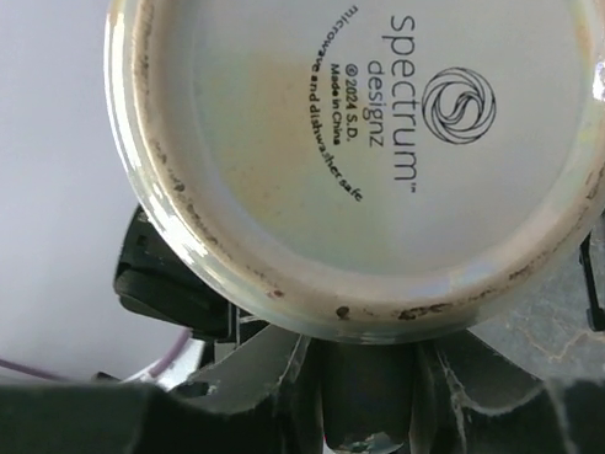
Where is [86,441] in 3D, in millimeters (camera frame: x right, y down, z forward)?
(-13, 13, 34)

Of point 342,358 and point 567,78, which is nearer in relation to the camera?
point 567,78

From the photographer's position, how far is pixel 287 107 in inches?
3.35

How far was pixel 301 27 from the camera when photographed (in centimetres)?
8.4

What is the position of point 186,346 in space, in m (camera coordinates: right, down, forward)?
(-0.083, 0.088, 0.404)

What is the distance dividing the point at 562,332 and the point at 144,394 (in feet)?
1.83

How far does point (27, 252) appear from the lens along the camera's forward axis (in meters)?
0.69

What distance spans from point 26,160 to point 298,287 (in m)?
0.67

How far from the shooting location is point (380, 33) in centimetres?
8.3

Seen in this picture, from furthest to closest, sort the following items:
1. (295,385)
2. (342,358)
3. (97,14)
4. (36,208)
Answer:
(36,208) → (97,14) → (342,358) → (295,385)

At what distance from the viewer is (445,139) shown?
8.4 centimetres

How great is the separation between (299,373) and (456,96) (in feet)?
0.17

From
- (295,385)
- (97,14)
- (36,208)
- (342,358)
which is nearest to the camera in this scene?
(295,385)

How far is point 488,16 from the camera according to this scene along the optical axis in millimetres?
83

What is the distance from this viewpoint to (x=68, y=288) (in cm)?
71.1

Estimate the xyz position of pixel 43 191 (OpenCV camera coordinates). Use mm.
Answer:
(-305, -43, 680)

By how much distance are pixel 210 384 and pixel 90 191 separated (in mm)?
661

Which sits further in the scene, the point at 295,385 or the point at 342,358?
the point at 342,358

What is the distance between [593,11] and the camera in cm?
8.2

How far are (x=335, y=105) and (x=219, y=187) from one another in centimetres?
2.2

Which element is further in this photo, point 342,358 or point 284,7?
point 342,358

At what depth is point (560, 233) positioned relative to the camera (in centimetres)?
8.4
